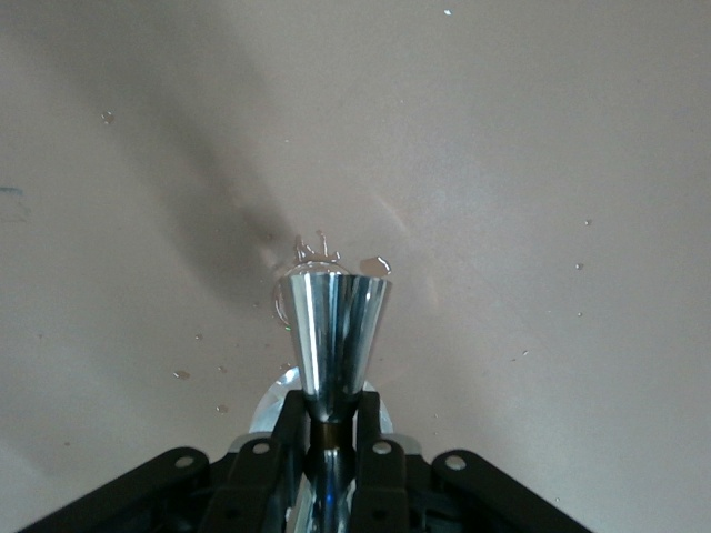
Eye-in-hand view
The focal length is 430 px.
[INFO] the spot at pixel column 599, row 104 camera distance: 0.296 meters
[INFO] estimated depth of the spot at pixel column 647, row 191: 0.332 meters
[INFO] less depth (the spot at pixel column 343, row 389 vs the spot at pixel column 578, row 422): The spot at pixel column 343, row 389
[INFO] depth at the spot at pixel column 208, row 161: 0.289 meters
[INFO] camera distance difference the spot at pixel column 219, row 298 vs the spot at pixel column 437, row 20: 0.078 meters
